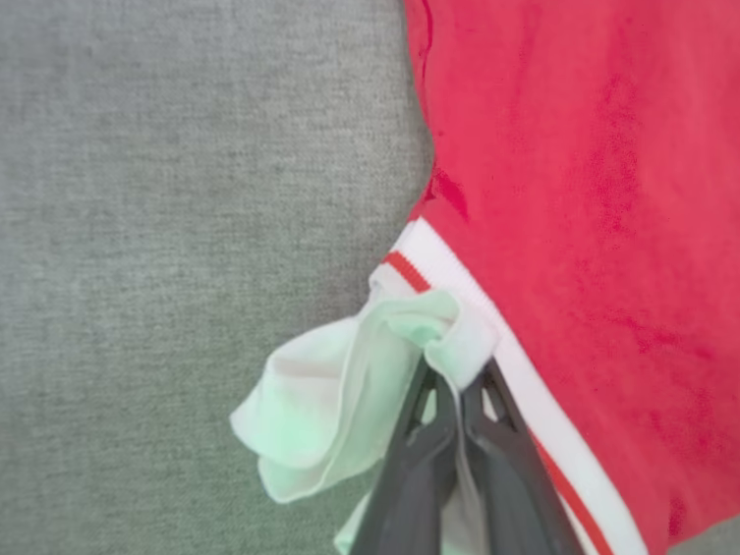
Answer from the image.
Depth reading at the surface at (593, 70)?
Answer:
5 inches
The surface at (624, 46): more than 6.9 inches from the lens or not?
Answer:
No
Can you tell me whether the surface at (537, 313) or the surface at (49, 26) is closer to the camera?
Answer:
The surface at (537, 313)
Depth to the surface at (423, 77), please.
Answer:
5 inches
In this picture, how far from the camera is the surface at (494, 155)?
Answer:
5 inches
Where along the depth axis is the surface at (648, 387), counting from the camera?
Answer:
5 inches
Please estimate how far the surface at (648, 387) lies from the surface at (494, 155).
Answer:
3 inches
